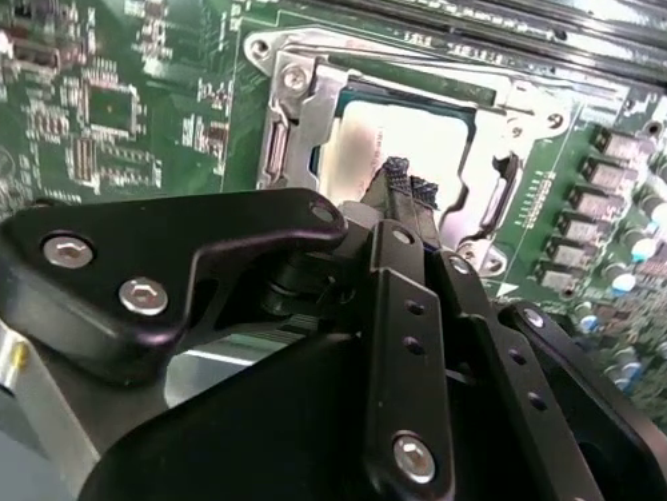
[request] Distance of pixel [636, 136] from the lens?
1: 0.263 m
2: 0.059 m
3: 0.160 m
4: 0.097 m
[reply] 3
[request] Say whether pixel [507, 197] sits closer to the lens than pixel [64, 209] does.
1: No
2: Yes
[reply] 1
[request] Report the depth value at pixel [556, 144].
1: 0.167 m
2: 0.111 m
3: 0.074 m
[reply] 1
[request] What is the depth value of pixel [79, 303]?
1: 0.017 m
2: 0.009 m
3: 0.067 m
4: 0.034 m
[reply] 3
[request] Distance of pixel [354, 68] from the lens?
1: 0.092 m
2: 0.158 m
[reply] 2
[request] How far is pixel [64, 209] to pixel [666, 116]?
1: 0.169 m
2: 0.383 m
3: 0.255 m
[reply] 1
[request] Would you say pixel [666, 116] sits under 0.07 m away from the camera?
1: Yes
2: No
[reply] 2
